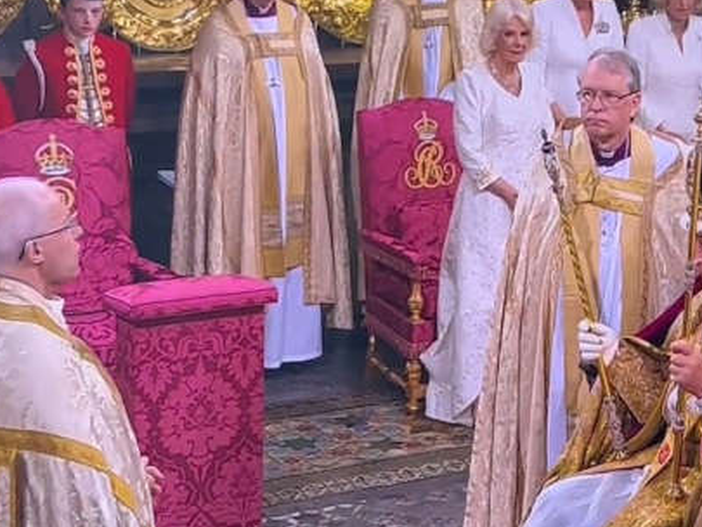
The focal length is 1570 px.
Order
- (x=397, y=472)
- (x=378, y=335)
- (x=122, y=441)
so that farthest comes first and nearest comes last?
1. (x=378, y=335)
2. (x=397, y=472)
3. (x=122, y=441)

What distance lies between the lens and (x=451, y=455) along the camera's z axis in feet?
21.3

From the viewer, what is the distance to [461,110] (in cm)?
664

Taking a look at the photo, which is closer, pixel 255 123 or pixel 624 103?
pixel 624 103

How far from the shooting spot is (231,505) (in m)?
5.40

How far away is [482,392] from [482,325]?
6.00 ft

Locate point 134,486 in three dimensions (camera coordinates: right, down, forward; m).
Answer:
(-0.49, 0.51, 3.57)

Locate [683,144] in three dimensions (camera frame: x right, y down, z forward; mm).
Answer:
(1046, -373, 4954)

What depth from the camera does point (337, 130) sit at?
25.6ft

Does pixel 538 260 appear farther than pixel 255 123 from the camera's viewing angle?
No

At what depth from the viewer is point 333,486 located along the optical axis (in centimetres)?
611

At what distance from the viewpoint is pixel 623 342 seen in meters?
4.31

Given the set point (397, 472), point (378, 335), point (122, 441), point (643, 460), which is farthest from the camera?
point (378, 335)

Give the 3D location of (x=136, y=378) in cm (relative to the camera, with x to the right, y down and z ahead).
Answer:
(-71, 38, 517)

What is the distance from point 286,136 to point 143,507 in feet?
13.9

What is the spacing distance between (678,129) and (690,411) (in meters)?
4.65

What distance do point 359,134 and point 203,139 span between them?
80 cm

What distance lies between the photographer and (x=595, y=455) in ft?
14.5

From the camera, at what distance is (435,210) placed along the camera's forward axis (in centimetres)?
732

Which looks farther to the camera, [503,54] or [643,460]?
[503,54]

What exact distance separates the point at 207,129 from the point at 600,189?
2996 mm

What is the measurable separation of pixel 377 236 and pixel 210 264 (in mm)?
838

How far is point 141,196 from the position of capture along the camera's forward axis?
28.0ft
